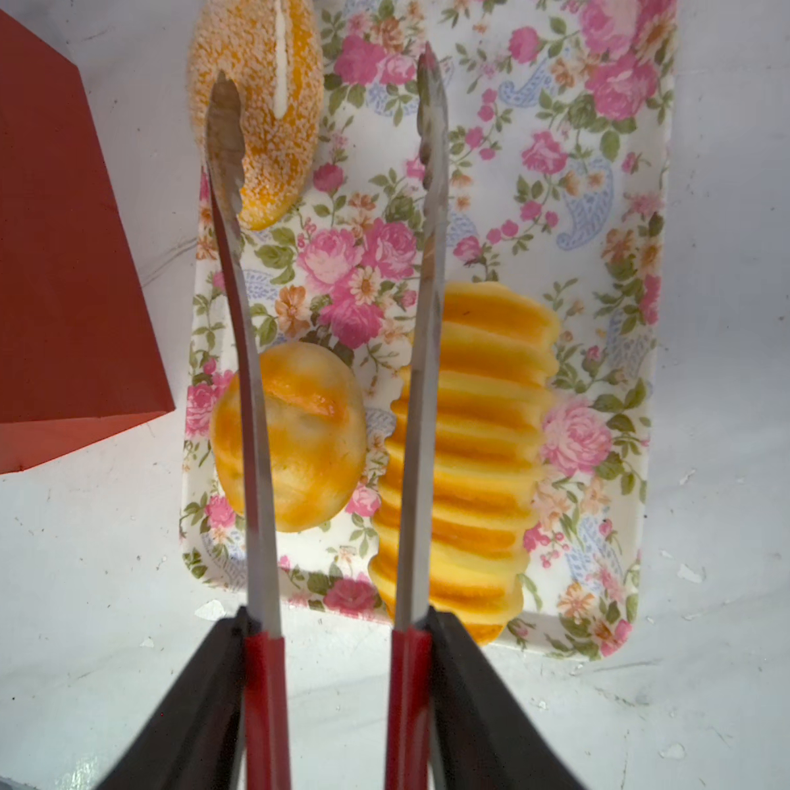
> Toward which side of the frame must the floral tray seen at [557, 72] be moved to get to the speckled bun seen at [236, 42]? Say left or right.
Left
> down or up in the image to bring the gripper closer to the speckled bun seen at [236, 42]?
Up
